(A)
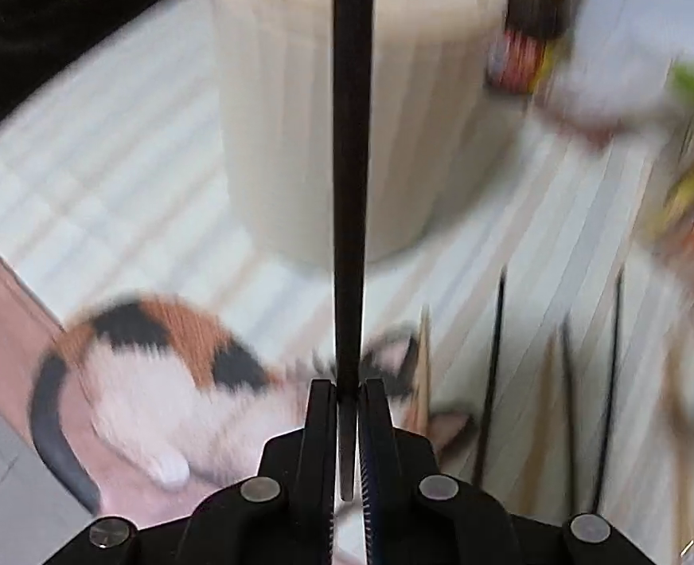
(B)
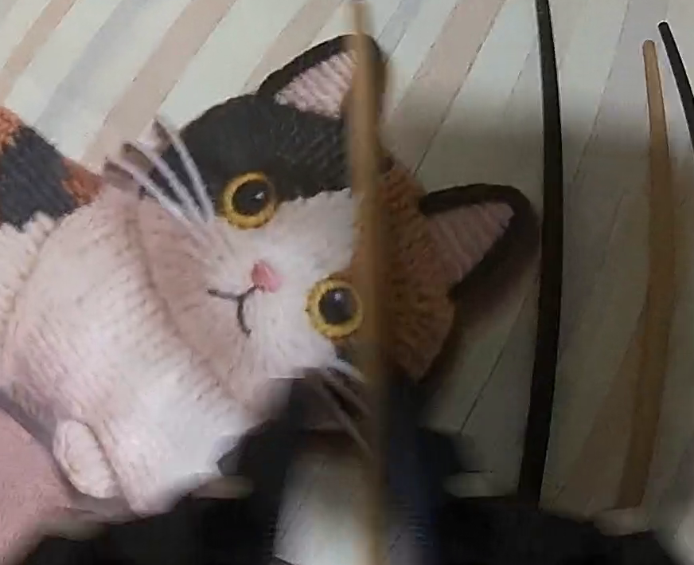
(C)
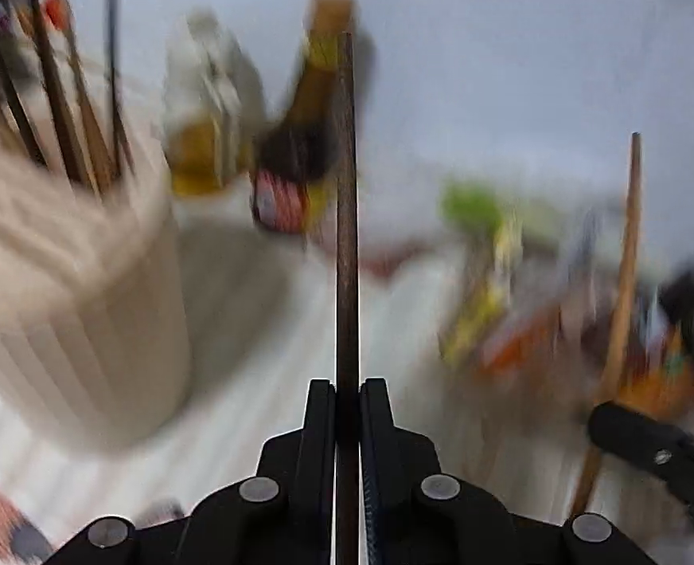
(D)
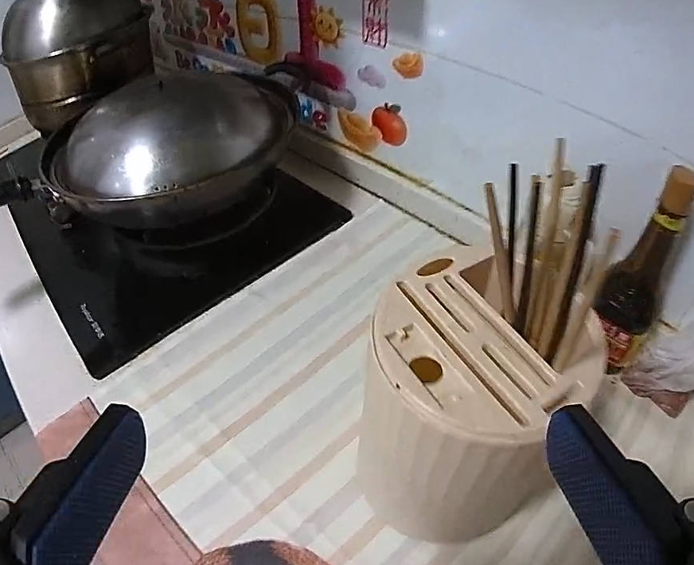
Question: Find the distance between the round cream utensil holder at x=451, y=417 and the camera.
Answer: 23.5 centimeters

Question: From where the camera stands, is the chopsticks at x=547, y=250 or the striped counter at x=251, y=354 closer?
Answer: The chopsticks

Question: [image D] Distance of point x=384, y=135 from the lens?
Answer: 64.5 centimeters

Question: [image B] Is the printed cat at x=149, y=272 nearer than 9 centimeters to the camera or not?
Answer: No

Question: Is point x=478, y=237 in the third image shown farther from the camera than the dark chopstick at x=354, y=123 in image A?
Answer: Yes

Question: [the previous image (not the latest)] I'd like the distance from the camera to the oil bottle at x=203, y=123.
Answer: 40.2 centimeters

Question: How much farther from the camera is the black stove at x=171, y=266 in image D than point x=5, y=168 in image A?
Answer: 24.0 centimeters

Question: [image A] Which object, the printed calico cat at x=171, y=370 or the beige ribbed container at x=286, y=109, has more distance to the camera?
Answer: The printed calico cat

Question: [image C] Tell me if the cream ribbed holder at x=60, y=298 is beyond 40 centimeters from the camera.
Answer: No

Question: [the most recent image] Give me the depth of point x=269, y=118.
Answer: 58.6 centimeters

